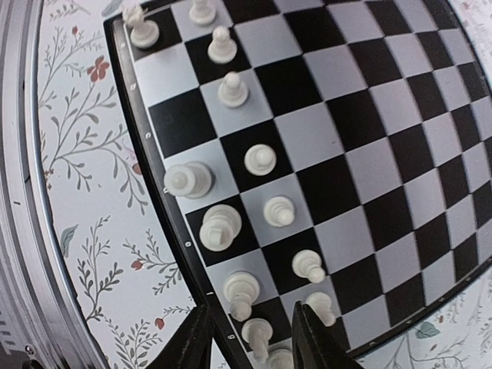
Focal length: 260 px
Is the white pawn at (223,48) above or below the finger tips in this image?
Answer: above
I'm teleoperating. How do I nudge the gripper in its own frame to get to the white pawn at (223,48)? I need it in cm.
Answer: left by 1.4, up by 9.8, forward by 8.8
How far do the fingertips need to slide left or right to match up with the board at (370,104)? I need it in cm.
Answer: right by 7.3
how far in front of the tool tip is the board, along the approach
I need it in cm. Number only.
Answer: 8.6
